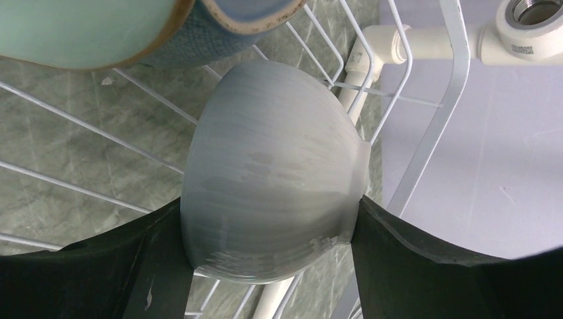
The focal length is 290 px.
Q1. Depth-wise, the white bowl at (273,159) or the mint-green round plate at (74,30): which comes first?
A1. The mint-green round plate

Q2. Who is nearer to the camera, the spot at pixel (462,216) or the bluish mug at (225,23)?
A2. The bluish mug at (225,23)

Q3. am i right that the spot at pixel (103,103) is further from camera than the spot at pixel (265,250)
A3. Yes

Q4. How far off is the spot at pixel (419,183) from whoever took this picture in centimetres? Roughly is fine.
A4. 38 centimeters

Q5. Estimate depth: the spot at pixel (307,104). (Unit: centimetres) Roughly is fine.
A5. 12 centimeters

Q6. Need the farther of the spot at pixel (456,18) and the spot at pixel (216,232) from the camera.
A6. The spot at pixel (456,18)

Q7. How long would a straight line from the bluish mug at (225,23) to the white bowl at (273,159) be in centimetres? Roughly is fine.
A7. 5 centimeters

